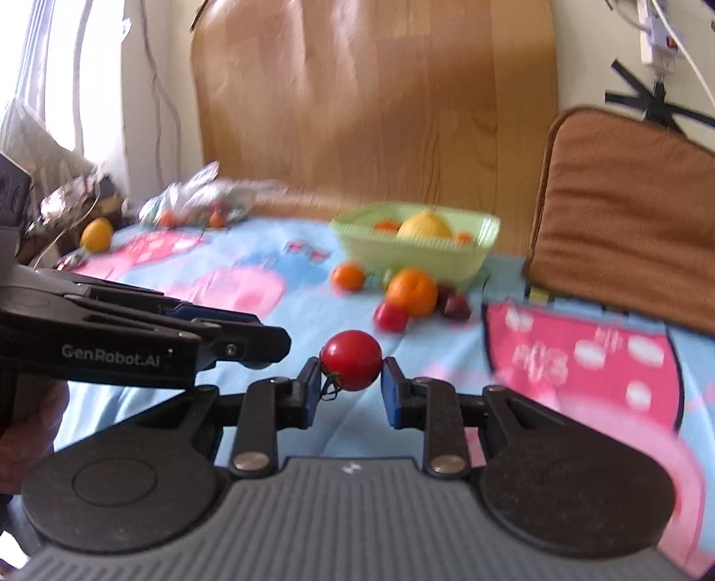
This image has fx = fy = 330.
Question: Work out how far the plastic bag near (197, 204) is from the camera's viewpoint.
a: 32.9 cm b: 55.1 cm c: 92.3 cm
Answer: b

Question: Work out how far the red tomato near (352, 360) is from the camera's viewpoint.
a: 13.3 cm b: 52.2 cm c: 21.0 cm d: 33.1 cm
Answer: a

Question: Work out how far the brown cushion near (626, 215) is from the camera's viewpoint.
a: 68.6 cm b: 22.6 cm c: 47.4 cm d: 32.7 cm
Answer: d

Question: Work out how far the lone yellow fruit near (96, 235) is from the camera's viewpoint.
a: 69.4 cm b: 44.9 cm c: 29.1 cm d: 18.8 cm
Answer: b

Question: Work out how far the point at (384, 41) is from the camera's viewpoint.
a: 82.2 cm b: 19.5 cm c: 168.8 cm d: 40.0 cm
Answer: d

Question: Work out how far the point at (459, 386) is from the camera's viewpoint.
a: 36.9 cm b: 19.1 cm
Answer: b

